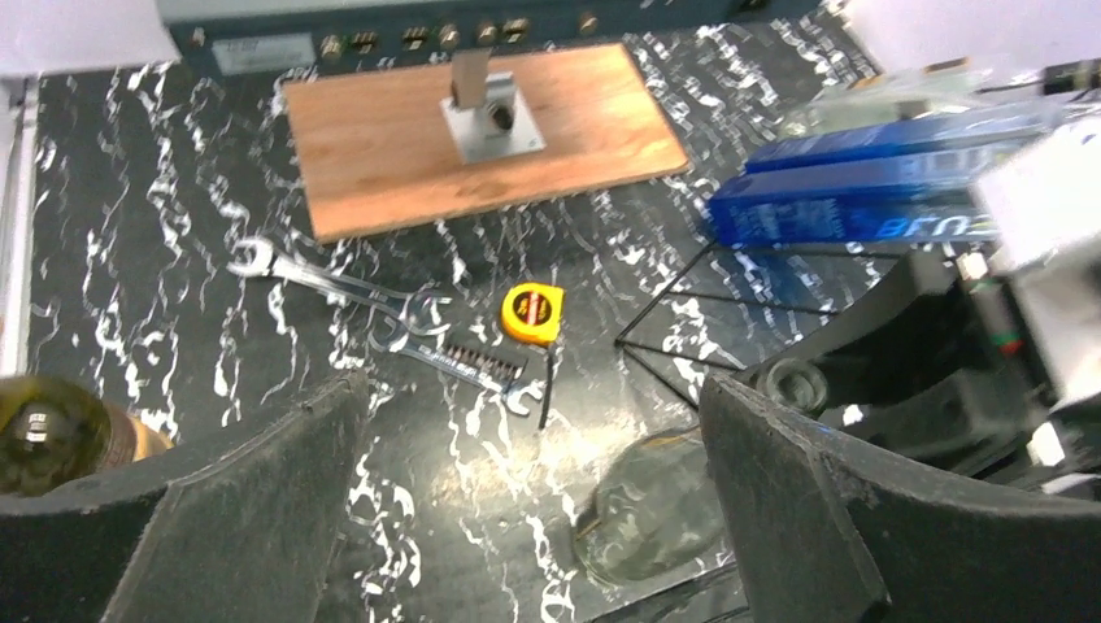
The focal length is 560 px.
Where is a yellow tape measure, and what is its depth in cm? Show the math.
Location: (532, 299)
Edges: (527, 343), (536, 284)
Apparent size = √((536 - 527)² + (343 - 284)²) = 60 px
Actual size ≈ 6.0 cm
Distance = focal length × actual size / apparent size = 560 × 6.0 / 60 = 56.0 cm
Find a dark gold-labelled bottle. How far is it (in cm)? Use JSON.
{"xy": [70, 435], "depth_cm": 28.5}
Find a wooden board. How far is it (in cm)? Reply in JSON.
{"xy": [387, 175], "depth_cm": 60.7}
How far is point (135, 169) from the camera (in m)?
0.579
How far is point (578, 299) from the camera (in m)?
0.587
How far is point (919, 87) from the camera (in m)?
0.632
